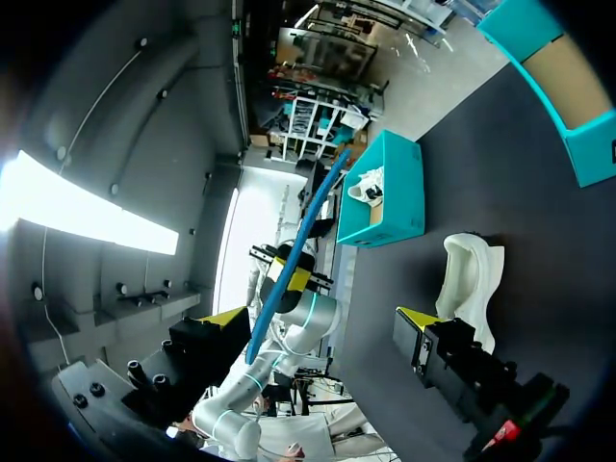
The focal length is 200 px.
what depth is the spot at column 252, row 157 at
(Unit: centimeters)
482.7 cm

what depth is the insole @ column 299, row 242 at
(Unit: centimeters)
19.4 cm

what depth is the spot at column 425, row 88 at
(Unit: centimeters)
160.9 cm

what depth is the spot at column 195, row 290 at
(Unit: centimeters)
415.1 cm

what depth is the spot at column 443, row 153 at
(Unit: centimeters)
44.6 cm

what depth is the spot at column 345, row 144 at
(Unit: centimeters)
359.8 cm

